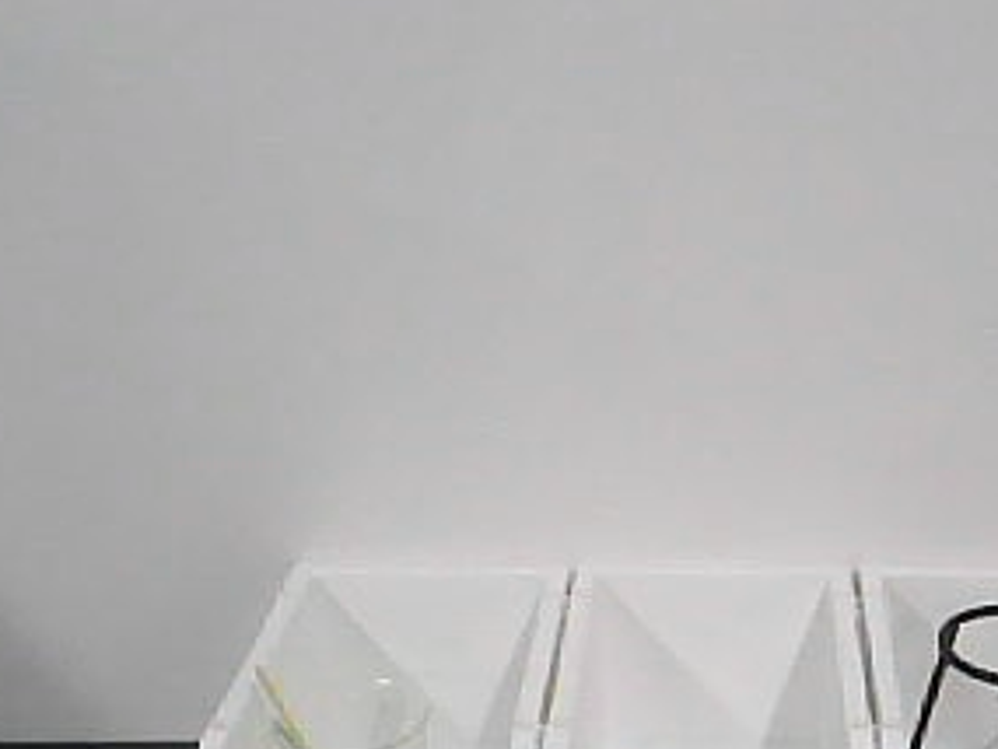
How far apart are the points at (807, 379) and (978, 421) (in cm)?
9.5
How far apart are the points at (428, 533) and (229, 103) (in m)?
0.248
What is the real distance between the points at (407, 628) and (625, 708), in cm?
13.1
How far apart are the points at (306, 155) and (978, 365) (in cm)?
36.4
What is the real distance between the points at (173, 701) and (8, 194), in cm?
29.8
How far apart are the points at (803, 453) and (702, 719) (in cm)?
16.8
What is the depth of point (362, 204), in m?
0.881
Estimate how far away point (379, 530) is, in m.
0.958
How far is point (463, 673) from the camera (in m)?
0.980
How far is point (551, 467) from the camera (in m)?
0.947
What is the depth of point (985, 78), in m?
0.857
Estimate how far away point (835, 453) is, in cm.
94.2
